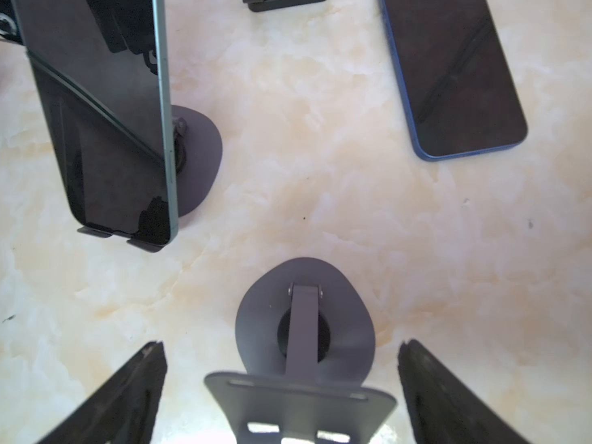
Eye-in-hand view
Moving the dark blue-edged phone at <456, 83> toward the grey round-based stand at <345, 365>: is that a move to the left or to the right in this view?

Left

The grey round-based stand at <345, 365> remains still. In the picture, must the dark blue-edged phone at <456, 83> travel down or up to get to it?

Down

